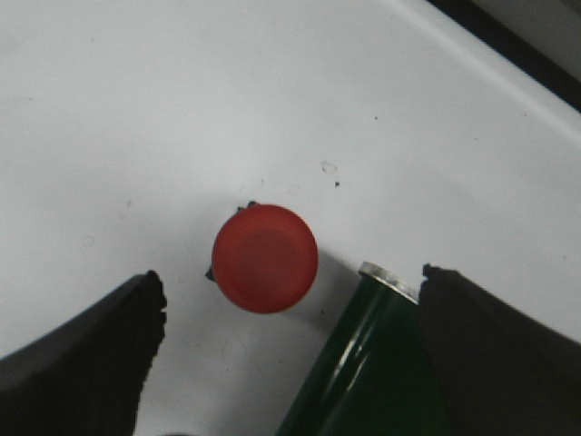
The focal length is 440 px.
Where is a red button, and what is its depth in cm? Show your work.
Pixel: (265, 254)
Endpoints: (228, 221), (303, 296)
Size in the image = √((303 - 228)² + (296 - 221)²) = 106 px
Real size ≈ 3.8 cm
Distance = focal length × real size / size in the image = 440 × 3.8 / 106 = 15.8 cm
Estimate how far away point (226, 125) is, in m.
0.237
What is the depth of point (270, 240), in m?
0.160
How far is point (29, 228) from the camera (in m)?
0.214
